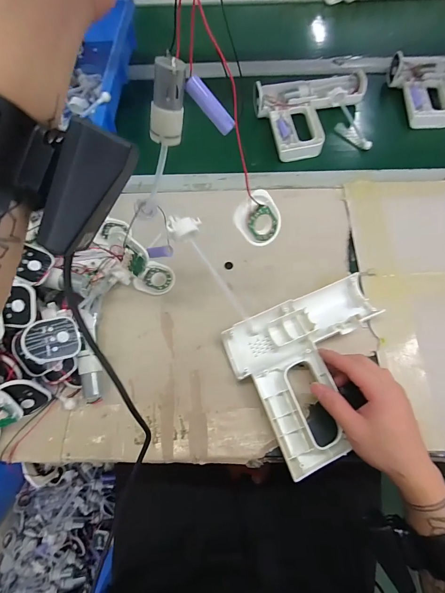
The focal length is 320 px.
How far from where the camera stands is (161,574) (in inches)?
15.68

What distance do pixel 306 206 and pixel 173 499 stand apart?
1.628ft

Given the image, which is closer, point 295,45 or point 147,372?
point 147,372

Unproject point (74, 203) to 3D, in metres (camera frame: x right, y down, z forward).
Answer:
(-0.076, -0.048, 0.165)

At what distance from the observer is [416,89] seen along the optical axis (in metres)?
0.655

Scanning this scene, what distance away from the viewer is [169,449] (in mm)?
371

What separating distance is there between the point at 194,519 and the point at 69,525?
69.0 cm

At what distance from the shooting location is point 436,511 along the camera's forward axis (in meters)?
0.298

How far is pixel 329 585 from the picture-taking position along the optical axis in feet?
1.228

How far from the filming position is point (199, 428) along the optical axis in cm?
38.1

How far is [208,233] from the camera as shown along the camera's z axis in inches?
19.12

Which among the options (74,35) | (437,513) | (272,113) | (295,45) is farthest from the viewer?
(295,45)

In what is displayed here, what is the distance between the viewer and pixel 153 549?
0.432m

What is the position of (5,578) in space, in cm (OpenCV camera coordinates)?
(-61.3, 79.7, 90.2)

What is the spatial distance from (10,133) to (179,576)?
0.490 m

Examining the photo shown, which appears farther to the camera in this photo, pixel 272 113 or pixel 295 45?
pixel 295 45

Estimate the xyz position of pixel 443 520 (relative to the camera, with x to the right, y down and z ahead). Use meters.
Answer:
(0.204, 0.207, 0.295)

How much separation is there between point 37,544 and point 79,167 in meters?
1.137

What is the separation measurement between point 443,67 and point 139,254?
0.782 m

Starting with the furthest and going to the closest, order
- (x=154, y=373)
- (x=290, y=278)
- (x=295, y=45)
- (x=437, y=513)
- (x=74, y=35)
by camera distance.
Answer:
(x=295, y=45) > (x=290, y=278) > (x=154, y=373) > (x=437, y=513) > (x=74, y=35)

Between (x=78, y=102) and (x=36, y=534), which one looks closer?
(x=78, y=102)

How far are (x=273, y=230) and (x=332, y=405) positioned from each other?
0.202 meters

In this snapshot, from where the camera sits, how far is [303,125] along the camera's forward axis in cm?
61.8
